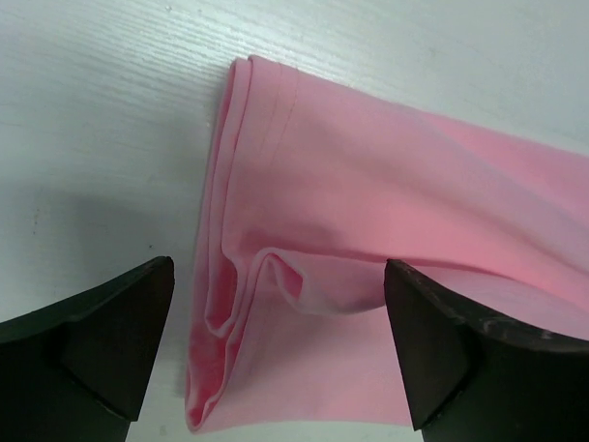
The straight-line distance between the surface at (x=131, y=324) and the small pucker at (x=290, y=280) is 7 cm.
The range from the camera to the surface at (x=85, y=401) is 9 cm.
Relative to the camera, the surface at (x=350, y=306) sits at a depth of 17 cm.
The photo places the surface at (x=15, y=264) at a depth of 16 cm.
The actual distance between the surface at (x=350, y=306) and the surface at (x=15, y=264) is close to 15 cm.
